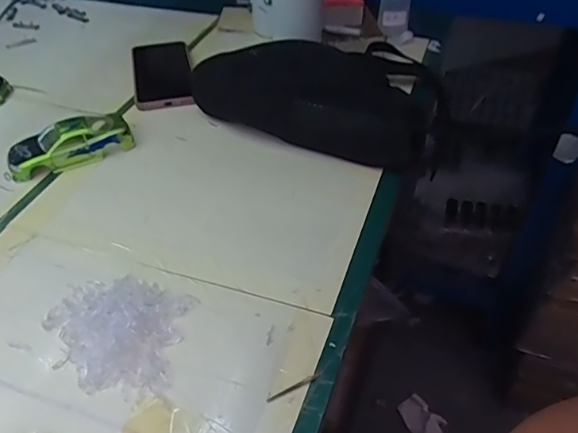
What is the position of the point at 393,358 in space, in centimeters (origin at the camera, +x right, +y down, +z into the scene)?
(24.3, 33.1, 119.0)

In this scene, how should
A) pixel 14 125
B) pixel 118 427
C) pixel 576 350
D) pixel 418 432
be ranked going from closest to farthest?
pixel 118 427 < pixel 14 125 < pixel 576 350 < pixel 418 432

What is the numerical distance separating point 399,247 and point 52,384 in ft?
2.906

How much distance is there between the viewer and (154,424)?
13.10 inches

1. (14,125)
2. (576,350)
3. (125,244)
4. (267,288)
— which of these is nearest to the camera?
(267,288)

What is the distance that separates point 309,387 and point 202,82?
0.381 metres

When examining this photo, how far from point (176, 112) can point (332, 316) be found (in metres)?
0.336

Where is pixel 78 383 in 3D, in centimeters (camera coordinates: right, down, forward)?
(-14.9, 11.8, 35.3)

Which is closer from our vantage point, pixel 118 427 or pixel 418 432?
pixel 118 427

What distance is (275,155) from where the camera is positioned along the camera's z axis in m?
0.549

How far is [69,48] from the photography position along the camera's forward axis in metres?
0.750

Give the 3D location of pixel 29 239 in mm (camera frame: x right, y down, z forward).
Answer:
(-239, 21, 467)

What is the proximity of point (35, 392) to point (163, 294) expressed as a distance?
0.380 feet

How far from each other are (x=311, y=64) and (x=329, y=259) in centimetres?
23.0

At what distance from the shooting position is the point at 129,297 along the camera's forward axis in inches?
15.85

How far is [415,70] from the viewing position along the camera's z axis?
64.4cm

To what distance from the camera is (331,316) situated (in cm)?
40.3

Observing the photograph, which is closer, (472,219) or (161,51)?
(161,51)

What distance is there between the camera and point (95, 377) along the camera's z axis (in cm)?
35.4

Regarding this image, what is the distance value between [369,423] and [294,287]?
81.2 centimetres

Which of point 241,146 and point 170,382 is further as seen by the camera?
point 241,146

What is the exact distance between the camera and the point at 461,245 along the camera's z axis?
1.112 meters

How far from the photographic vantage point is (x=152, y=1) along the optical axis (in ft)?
3.026
